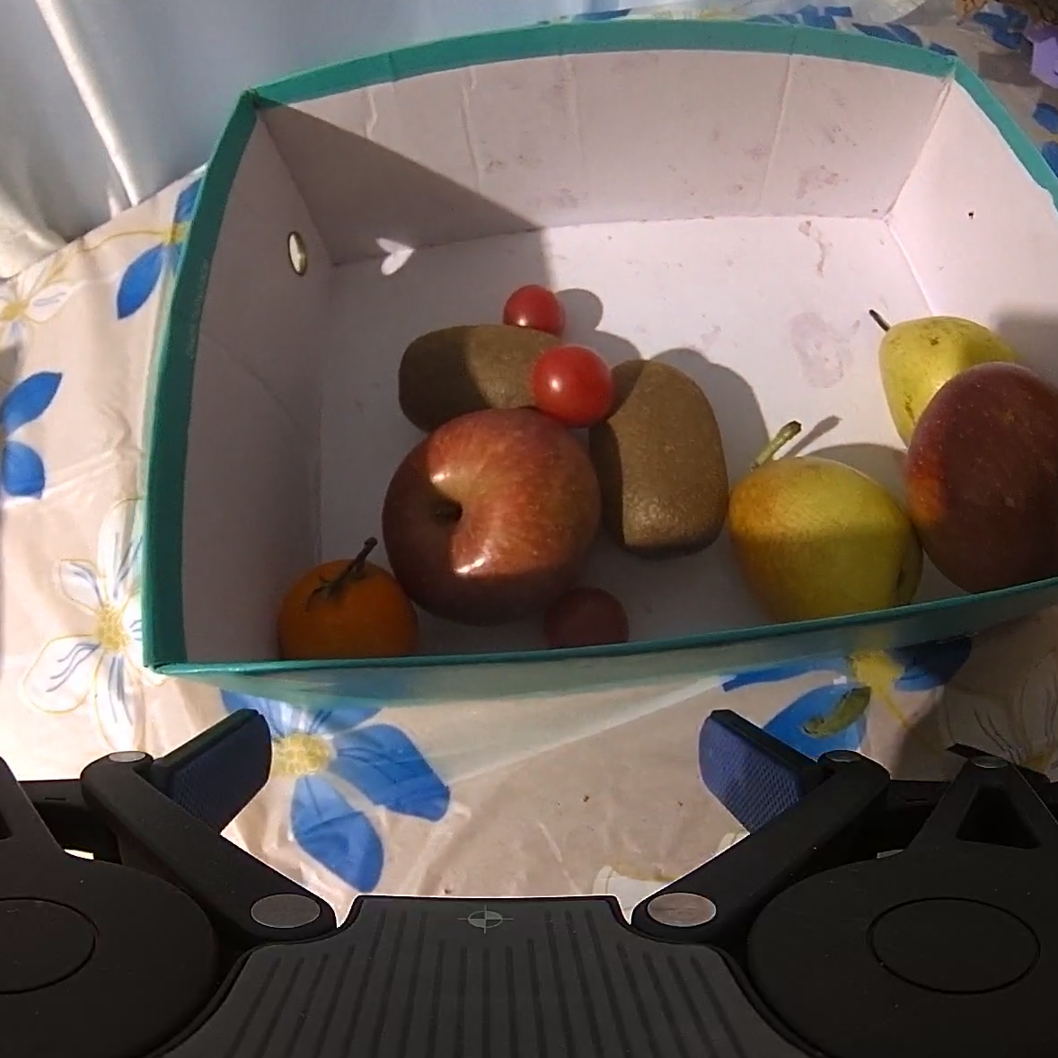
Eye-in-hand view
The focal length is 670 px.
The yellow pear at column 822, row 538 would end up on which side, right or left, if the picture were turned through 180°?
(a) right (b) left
(b) left
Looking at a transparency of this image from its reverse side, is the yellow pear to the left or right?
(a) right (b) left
(b) left
